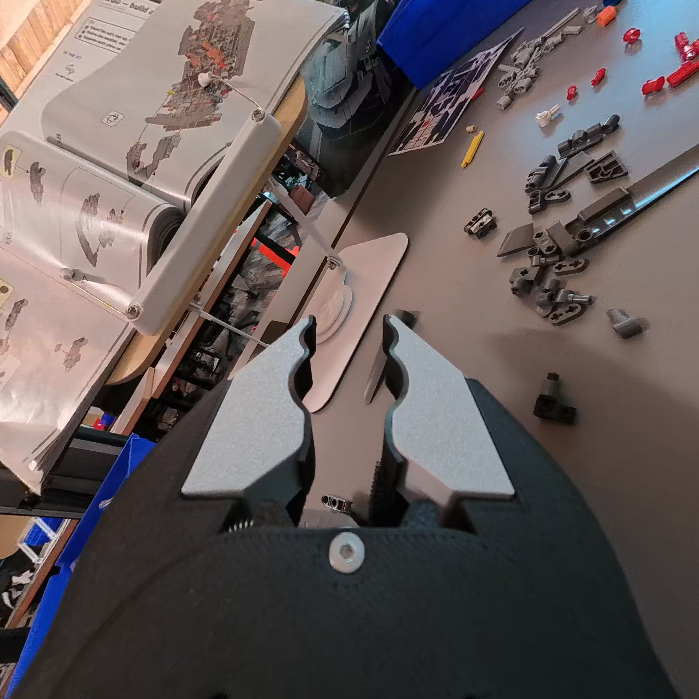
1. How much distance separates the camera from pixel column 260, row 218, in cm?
About 163.5 cm
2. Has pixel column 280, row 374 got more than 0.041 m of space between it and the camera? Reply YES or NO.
YES
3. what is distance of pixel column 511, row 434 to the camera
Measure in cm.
About 7.5 cm
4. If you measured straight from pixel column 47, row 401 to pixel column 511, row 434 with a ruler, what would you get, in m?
About 0.334 m
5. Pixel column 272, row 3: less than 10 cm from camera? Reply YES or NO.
NO
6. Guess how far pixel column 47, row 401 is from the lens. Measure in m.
About 0.241 m
